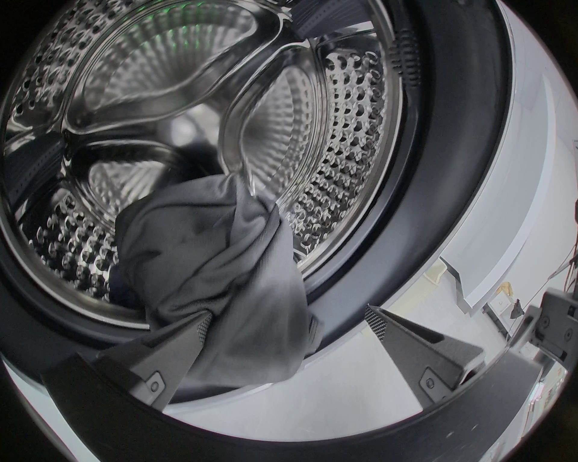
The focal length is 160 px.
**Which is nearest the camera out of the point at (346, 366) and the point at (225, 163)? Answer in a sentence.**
Of the point at (346, 366) and the point at (225, 163), the shallower in depth is the point at (225, 163).

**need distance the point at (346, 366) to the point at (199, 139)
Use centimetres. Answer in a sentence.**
The point at (199, 139) lies at a distance from the point at (346, 366) of about 69.9 cm.

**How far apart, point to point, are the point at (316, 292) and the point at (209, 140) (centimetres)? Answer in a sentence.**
Measured point to point, the point at (316, 292) and the point at (209, 140) are 25.9 cm apart.

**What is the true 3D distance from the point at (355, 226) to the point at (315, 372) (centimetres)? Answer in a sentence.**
Going straight from the point at (355, 226) to the point at (315, 372) covers 47.8 cm.

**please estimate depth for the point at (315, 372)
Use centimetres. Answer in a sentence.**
In this image, the depth of the point at (315, 372) is roughly 36.0 cm.

